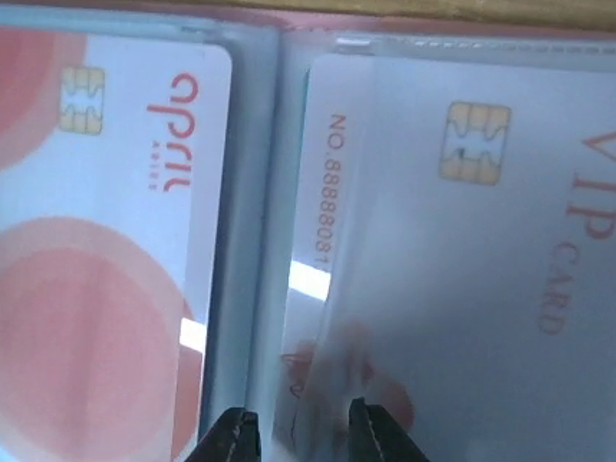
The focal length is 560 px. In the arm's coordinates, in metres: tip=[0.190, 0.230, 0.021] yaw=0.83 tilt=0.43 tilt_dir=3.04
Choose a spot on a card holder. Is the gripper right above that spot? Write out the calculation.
Card holder: pixel (441, 286)
Going straight down, the gripper lands at: (308, 433)
Error right in the picture ≈ 0.022 m
Error up in the picture ≈ 0.028 m
Picture right, in the arm's axes = (cos(yaw), sin(yaw)) = (cos(0.83), sin(0.83)) = (0.675, 0.738)
Picture up, in the arm's axes = (-sin(yaw), cos(yaw)) = (-0.738, 0.675)
Move = error right · picture right + error up · picture up = 0.022 · (0.675, 0.738) + 0.028 · (-0.738, 0.675) = (-0.006, 0.035) m
New position = tip + move = (0.190, 0.230) + (-0.006, 0.035) = (0.184, 0.265) m
Length of the move = √((-0.006)² + 0.035²) = 0.036 m
Lined up (within 0.02 m)? 0.036 ≥ 0.02, so no
